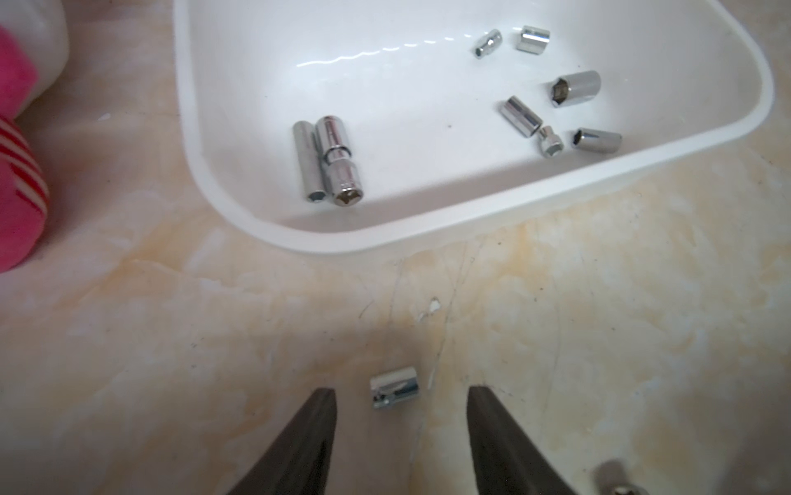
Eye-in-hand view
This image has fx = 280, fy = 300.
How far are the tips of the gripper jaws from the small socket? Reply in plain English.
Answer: That's about 1.0 in.
